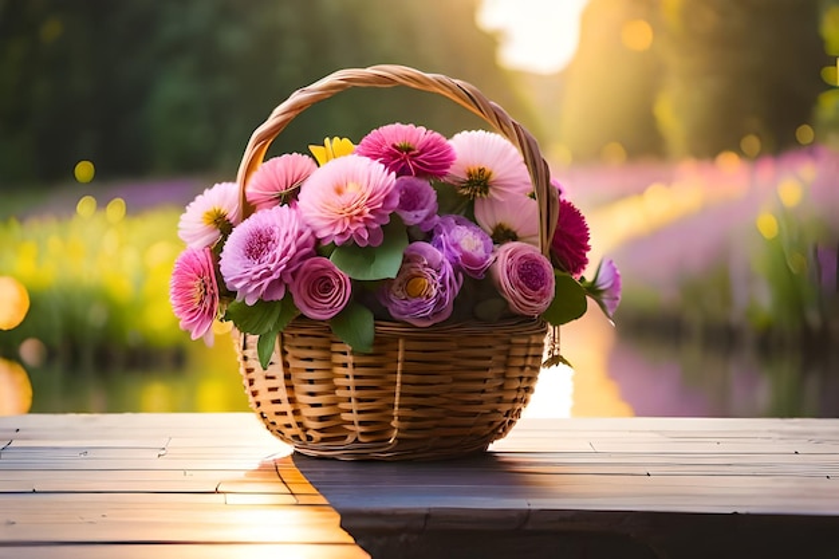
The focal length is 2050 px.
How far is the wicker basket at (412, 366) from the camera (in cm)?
182.9
